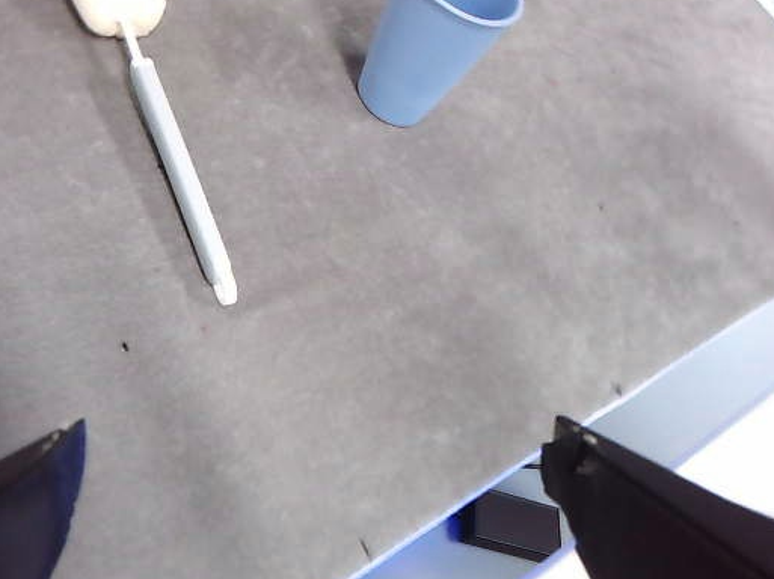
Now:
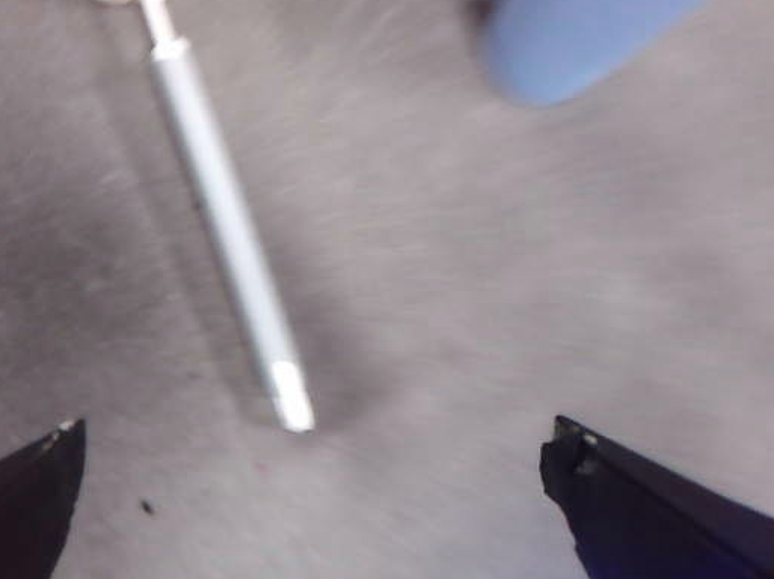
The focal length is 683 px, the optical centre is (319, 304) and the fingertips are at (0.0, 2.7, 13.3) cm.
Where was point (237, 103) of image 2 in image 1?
[186, 106]
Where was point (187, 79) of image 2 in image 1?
[153, 83]
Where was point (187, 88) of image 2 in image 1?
[153, 88]
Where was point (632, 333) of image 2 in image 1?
[457, 267]
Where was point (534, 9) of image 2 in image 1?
[389, 54]
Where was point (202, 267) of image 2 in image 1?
[162, 205]
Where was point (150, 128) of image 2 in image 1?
[125, 116]
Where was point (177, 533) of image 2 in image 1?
[147, 363]
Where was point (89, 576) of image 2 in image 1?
[86, 385]
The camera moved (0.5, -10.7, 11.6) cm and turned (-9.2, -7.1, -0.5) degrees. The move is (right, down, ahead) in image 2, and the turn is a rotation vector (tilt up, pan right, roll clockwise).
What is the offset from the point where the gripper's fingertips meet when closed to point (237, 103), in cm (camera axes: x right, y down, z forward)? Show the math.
In image 1: (186, 106)
Lens distortion: small
Without the rotation = (186, 106) rotated by (9.2, 7.1, 0.5) degrees = (269, -16)
Disparity in y = -16 - 103 = -119 px
Pixels from centre = -16 - 304 = -320 px
Depth = (focal length * move down - pixels from centre * move ahead) / disparity = (683 * (-10.7) - (-320) * 11.6) / (-119) = (-7308.1 - (-3712)) / (-119) = -3596.1 / (-119) = 30.2 cm
Right of the camera = (x - centre x) * depth / focal length = (237 - 319) * 30.2 / 683 = -3.6 cm
Down from the camera = (y - centre y) * depth / focal length = (103 - 304) * 30.2 / 683 = -8.9 cm
From the fingertips = (right, down, depth) - fingertips = (-3.6, -8.9, 30.2) - (0.0, 2.7, 13.3) = (-3.6, -11.6, 16.9) cm
Is that point where the fingertips would close? no
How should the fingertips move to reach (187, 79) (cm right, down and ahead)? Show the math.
In image 1: (153, 83)
Lens distortion: small
Without the rotation = (153, 83) rotated by (9.2, 7.1, 0.5) degrees = (235, -40)
Disparity in y = -40 - 79 = -119 px
Pixels from centre = -40 - 304 = -344 px
Depth = (focal length * move down - pixels from centre * move ahead) / disparity = (683 * (-10.7) - (-344) * 11.6) / (-119) = (-7308.1 - (-3990.4)) / (-119) = -3317.7 / (-119) = 27.9 cm
Right of the camera = (x - centre x) * depth / focal length = (187 - 319) * 27.9 / 683 = -5.4 cm
Down from the camera = (y - centre y) * depth / focal length = (79 - 304) * 27.9 / 683 = -9.2 cm
From the fingertips = (right, down, depth) - fingertips = (-5.4, -9.2, 27.9) - (0.0, 2.7, 13.3) = (-5.4, -11.9, 14.6) cm
Is that point where the fingertips would close? no
